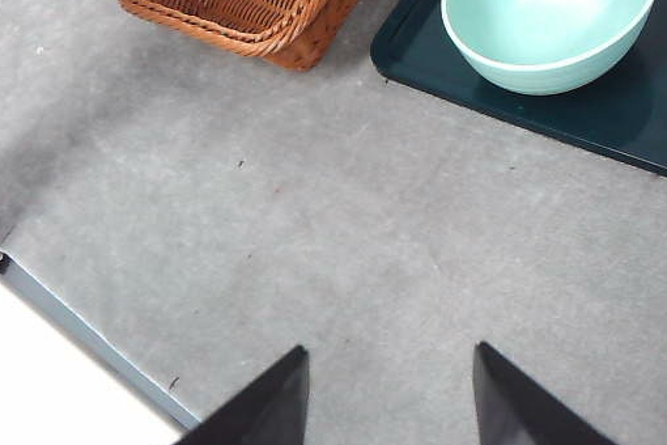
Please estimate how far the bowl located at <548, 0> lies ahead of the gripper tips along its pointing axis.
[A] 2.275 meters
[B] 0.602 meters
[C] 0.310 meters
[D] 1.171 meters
[C]

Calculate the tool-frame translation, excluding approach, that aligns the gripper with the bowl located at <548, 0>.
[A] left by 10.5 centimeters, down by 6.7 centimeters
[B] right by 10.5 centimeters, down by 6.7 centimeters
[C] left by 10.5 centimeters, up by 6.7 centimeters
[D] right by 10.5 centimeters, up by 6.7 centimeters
[D]

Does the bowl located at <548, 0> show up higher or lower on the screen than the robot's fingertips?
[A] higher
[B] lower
[A]

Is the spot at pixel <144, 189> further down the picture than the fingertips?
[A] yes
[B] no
[B]

